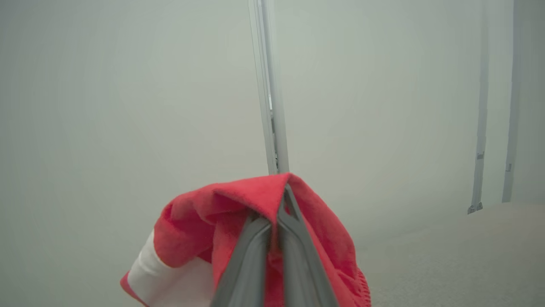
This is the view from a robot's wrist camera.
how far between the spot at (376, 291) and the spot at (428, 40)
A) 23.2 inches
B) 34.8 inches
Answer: B) 34.8 inches
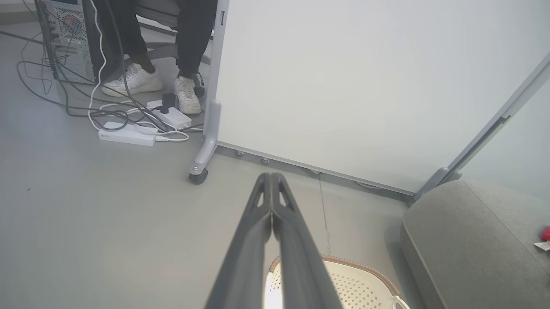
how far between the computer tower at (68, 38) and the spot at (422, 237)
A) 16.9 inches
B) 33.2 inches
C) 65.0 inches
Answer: C) 65.0 inches
